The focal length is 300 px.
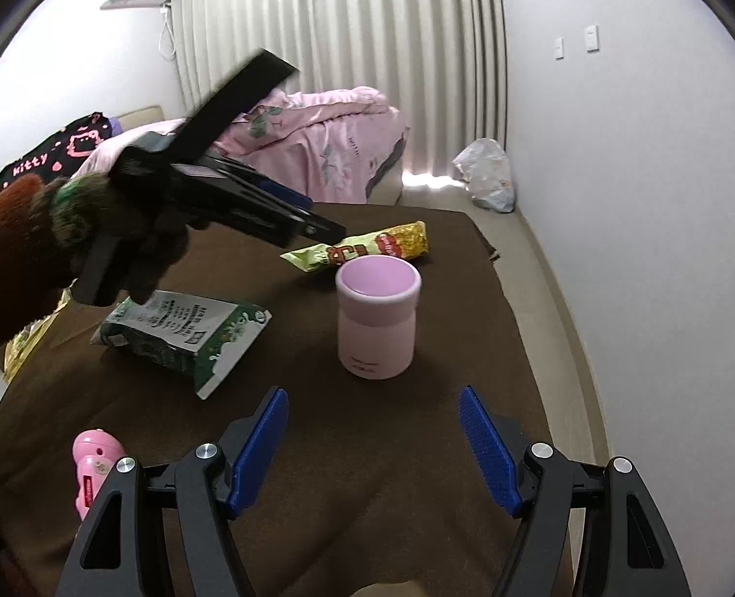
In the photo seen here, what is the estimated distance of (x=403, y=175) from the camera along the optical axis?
2.14 metres

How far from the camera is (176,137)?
0.409 feet

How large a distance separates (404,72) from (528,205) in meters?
1.30

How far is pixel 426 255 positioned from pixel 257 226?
0.21 m

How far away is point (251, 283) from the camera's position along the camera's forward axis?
282 mm

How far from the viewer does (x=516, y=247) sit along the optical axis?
1.29 meters

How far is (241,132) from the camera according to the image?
445 millimetres

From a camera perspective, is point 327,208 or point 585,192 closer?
point 327,208

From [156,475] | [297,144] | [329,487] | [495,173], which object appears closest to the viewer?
[156,475]

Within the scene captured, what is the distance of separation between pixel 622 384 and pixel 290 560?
0.76 m

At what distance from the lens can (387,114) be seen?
1.17m

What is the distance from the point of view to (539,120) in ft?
3.54

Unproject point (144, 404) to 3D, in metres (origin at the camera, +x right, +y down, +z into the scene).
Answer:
(-0.163, 0.074, 0.165)

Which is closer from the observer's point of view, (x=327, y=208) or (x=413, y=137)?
(x=327, y=208)

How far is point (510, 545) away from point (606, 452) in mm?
650

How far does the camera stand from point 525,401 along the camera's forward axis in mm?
174

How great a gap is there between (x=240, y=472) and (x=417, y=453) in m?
0.11

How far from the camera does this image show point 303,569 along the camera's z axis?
9.8 centimetres

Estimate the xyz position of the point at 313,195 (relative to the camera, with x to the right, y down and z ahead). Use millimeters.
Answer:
(-107, -205, 567)

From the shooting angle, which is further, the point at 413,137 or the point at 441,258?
the point at 413,137

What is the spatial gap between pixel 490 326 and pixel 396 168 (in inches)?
57.24

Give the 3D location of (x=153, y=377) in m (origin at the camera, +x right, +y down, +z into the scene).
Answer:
(-0.167, 0.059, 0.185)

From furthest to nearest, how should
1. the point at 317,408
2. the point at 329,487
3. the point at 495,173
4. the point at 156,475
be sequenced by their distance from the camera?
1. the point at 495,173
2. the point at 317,408
3. the point at 329,487
4. the point at 156,475
